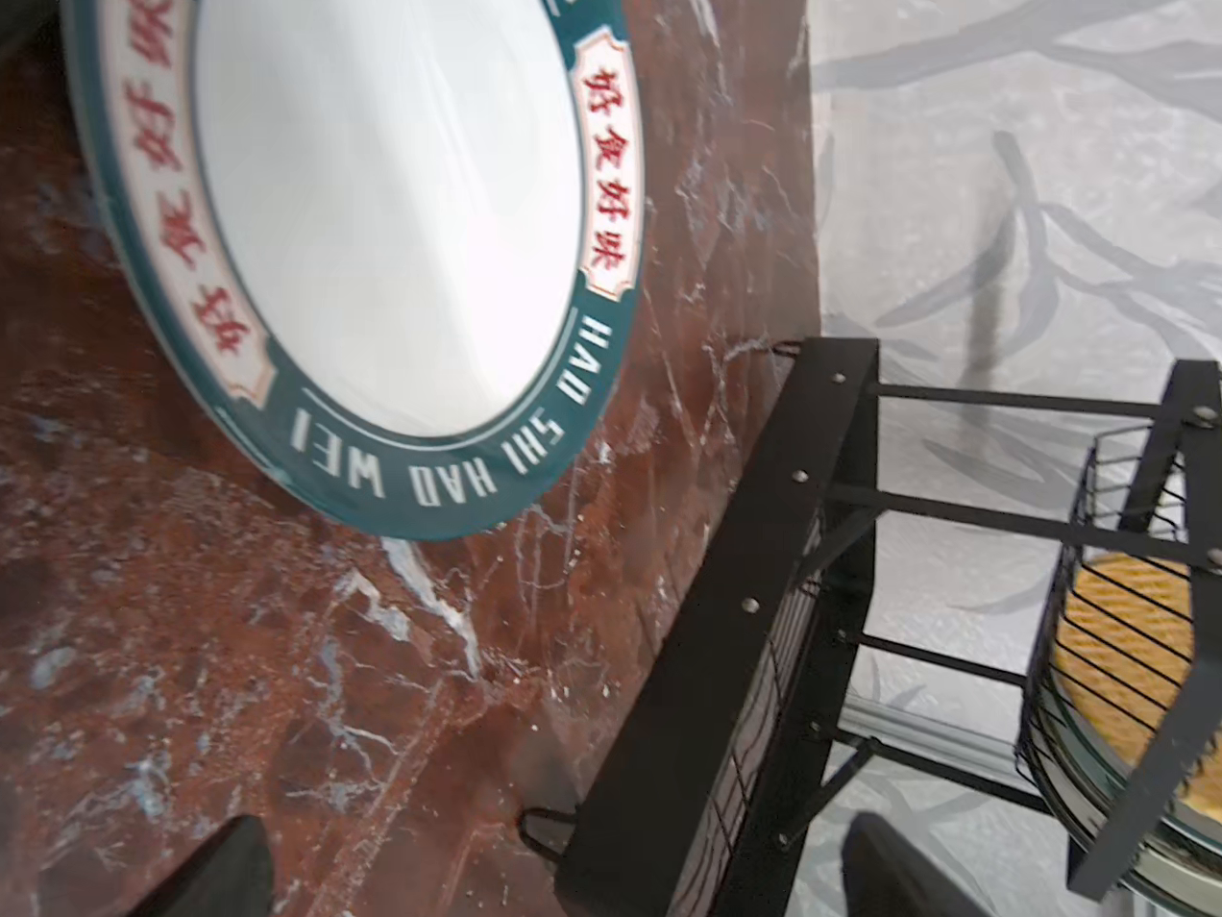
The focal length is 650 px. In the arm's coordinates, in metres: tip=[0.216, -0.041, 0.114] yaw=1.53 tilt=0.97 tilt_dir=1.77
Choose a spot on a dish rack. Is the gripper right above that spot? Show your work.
Dish rack: at (684, 830)
Going straight down, the gripper lands at: (177, 626)
Gap right in the picture: about 0.148 m
Gap up in the picture: about -0.128 m
Picture right, in the arm's axes = (cos(yaw), sin(yaw)) = (cos(1.53), sin(1.53)) = (0.041, 0.999)
Picture up, in the arm's axes = (-sin(yaw), cos(yaw)) = (-0.999, 0.041)
Move = gap right * picture right + gap up * picture up = 0.148 * (0.041, 0.999) + (-0.128) * (-0.999, 0.041) = (0.134, 0.143) m
Target = tip + move = (0.216, -0.041) + (0.134, 0.143) = (0.350, 0.102) m
Distance to move = sqrt(0.134^2 + 0.143^2) = 0.196 m
Lined up (within 0.02 m)? 0.196 >= 0.02, so no
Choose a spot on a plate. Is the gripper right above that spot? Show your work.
Plate: at (357, 82)
Going straight down, the gripper lands at: (177, 626)
Gap right in the picture: about 0.063 m
Gap up in the picture: about 0.124 m
Picture right, in the arm's axes = (cos(yaw), sin(yaw)) = (cos(1.53), sin(1.53)) = (0.041, 0.999)
Picture up, in the arm's axes = (-sin(yaw), cos(yaw)) = (-0.999, 0.041)
Move = gap right * picture right + gap up * picture up = 0.063 * (0.041, 0.999) + 0.124 * (-0.999, 0.041) = (-0.121, 0.068) m
Target = tip + move = (0.216, -0.041) + (-0.121, 0.068) = (0.095, 0.027) m
Distance to move = sqrt((-0.121)^2 + 0.068^2) = 0.139 m
Lined up (within 0.02 m)? 0.139 >= 0.02, so no
